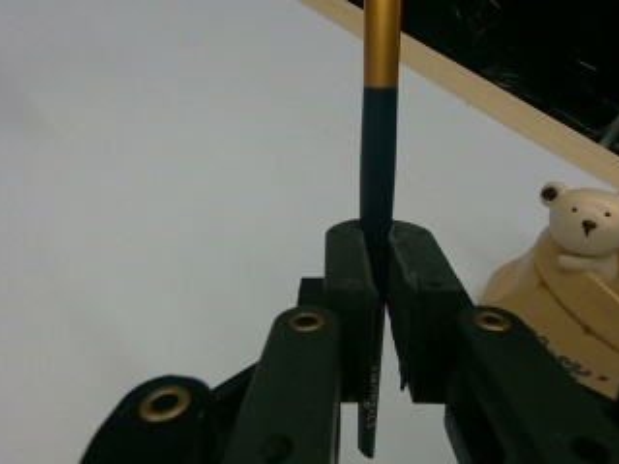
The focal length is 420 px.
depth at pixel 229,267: 23.5 cm
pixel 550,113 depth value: 166.6 cm
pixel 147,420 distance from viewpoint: 5.4 cm
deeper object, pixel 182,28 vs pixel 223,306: pixel 182,28
